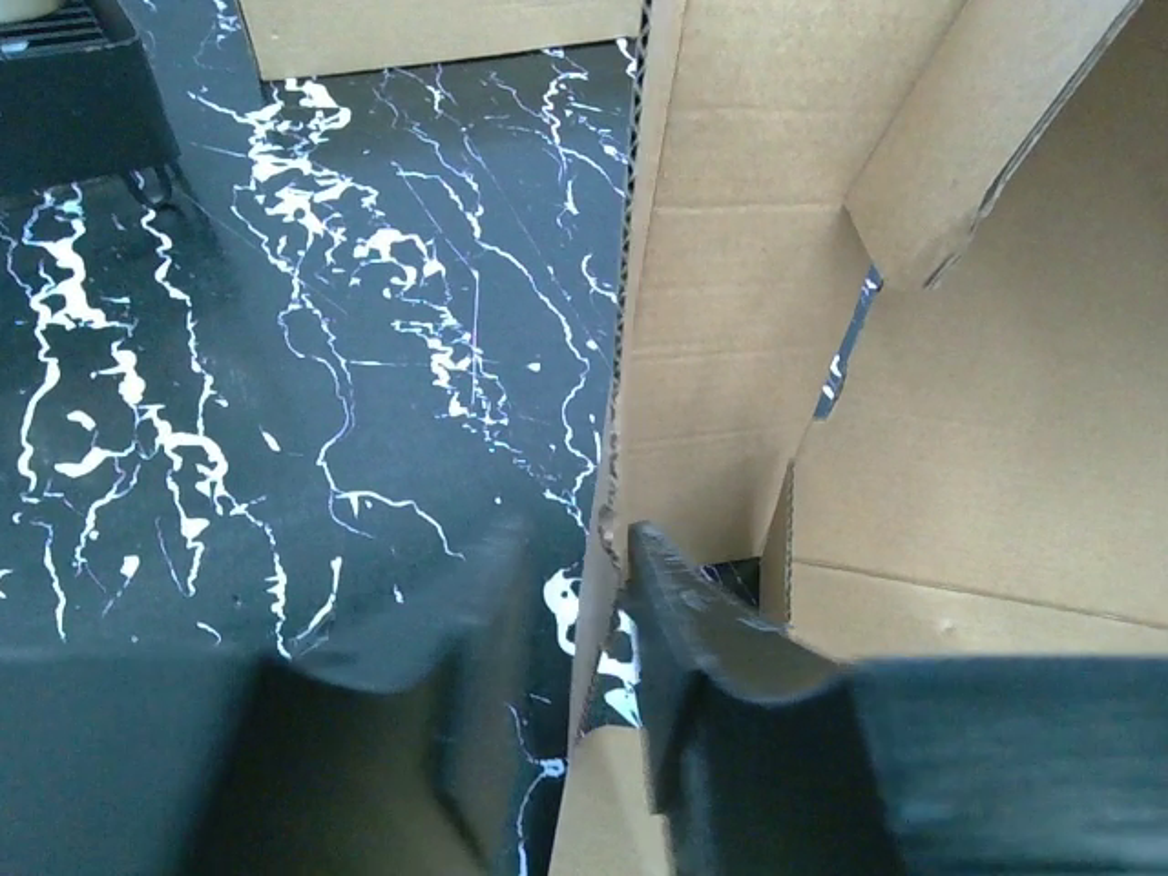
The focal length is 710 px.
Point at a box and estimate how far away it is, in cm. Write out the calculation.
Location: (302, 37)
Opposite edges: (250, 40), (601, 40)
Size in pixels = 601 - 250 = 351 px
Physical size ≈ 20.7 cm
Depth = focal length * physical size / size in pixels = 710 * 20.7 / 351 = 41.9 cm
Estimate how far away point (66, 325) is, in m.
0.280
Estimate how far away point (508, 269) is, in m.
0.319
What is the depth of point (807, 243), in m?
0.158
